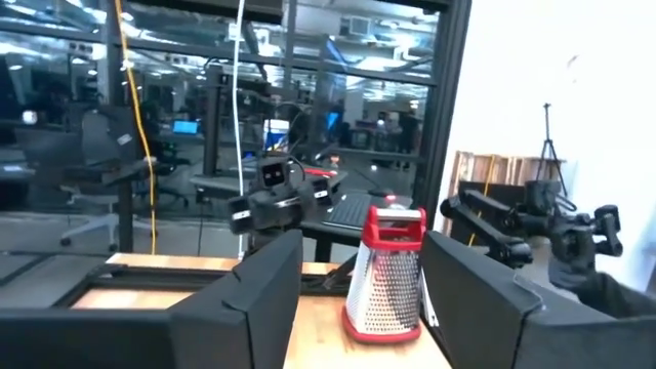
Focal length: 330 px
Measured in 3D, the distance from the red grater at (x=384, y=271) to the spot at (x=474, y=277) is 1.8 feet.
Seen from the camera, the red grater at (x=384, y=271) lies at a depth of 2.0 feet.
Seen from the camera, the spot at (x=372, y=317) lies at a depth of 2.1 feet.
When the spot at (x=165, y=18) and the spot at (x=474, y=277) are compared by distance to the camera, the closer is the spot at (x=474, y=277).
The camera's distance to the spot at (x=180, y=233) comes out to 9.9 feet.
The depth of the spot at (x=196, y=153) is 11.2 feet.
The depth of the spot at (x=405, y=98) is 10.8 feet.
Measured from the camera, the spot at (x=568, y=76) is 9.2 feet away.
